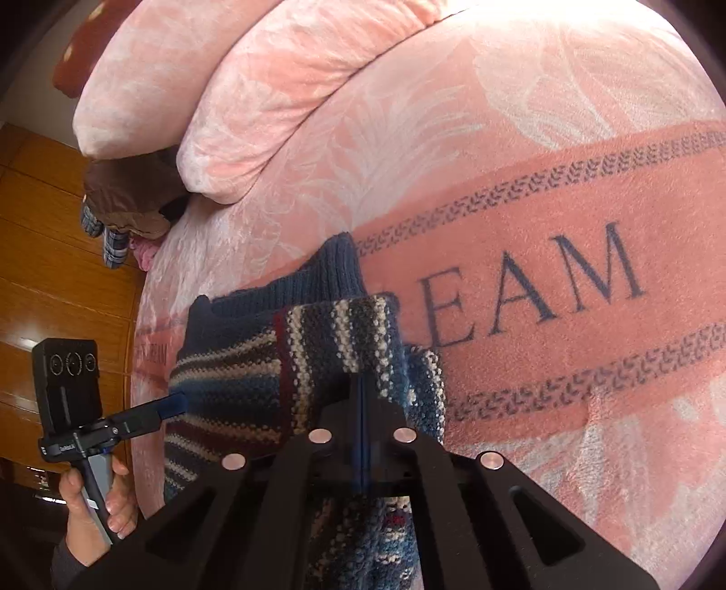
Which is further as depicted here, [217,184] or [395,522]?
[217,184]

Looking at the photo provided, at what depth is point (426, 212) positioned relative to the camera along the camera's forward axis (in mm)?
166

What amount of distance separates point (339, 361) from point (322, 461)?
6.3 centimetres

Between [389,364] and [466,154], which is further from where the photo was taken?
[466,154]

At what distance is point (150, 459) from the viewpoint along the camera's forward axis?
1.408 feet

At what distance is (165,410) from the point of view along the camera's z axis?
0.20 meters

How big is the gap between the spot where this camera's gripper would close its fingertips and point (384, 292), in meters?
0.06

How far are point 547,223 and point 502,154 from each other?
0.06 meters

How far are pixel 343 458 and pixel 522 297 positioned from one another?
0.358 ft

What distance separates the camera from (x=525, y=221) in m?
0.13

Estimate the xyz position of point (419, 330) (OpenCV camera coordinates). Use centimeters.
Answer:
(3.0, 1.2, 15.1)

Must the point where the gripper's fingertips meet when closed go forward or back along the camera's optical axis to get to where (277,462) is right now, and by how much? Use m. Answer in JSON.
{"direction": "back", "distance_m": 0.063}

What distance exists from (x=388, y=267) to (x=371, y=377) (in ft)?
0.26

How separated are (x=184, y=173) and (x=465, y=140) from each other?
360mm

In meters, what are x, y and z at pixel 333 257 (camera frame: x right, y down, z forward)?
(-0.022, -0.037, 0.193)

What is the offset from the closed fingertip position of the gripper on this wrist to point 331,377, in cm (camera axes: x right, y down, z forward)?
(-1.7, -0.3, 0.3)

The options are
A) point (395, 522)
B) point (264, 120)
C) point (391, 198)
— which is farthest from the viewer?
point (264, 120)

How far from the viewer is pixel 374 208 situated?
19.4 centimetres

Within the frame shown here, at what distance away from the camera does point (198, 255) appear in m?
0.41

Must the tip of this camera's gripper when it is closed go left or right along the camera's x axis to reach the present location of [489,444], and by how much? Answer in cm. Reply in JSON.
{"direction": "right", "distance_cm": 5.9}

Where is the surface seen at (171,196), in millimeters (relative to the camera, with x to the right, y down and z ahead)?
(-504, -294, 548)

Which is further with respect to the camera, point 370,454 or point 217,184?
point 217,184

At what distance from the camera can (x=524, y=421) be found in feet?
0.35

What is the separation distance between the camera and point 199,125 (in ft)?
0.82

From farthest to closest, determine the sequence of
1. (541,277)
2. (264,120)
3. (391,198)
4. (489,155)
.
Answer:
(264,120), (391,198), (489,155), (541,277)

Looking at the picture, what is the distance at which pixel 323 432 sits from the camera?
8.1cm

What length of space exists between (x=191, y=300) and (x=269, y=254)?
0.686ft
